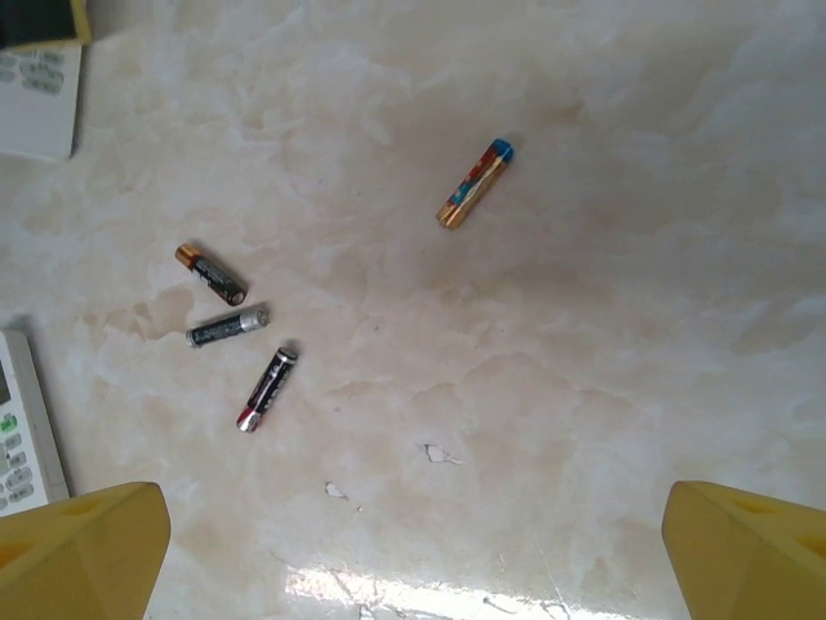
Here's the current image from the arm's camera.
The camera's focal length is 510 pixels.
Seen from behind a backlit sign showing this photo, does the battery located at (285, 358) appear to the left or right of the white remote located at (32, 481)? left
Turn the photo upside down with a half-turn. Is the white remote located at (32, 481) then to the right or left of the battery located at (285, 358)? right
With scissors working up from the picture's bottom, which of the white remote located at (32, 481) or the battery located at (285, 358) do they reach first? the white remote
